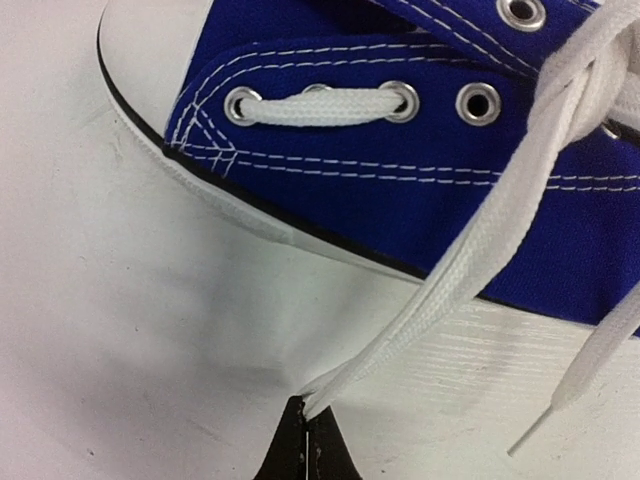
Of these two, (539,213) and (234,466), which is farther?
(234,466)

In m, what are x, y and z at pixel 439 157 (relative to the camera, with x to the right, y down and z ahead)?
(0.027, -0.016, 0.068)

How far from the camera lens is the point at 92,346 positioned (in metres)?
0.128

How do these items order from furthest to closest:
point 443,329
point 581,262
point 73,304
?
1. point 73,304
2. point 443,329
3. point 581,262

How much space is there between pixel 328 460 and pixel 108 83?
0.115m

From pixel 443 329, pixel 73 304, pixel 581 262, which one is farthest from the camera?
pixel 73 304

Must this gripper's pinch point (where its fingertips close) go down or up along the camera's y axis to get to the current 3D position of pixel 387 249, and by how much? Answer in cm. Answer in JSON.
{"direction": "up", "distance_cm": 4.8}

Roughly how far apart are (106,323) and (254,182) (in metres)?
0.101

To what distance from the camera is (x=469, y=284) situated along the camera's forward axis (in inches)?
2.56

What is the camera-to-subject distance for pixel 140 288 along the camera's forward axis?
0.398 ft

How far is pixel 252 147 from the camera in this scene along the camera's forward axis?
0.252 feet

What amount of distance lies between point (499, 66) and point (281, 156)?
51 millimetres

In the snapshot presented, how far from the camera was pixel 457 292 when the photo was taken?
0.219 ft

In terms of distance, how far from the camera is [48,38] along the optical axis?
135 mm

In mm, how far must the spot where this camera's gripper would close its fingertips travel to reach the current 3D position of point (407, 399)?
34

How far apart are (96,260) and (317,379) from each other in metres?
0.103

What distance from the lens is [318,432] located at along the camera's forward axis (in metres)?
0.071

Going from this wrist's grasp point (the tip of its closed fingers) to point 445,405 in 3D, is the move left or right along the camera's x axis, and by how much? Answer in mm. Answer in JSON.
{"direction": "right", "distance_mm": 46}

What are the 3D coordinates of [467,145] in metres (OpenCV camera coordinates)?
(0.033, -0.019, 0.065)

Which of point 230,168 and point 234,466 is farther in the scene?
point 234,466

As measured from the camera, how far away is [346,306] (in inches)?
4.21

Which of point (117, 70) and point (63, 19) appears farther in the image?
point (63, 19)

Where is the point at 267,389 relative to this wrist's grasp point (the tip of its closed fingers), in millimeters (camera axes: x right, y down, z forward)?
(-16, 4, 19)

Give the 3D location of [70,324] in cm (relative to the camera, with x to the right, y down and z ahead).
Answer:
(-11.5, 4.3, 13.1)

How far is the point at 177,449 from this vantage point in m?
0.121

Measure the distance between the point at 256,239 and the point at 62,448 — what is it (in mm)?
186

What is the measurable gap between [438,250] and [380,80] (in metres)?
0.040
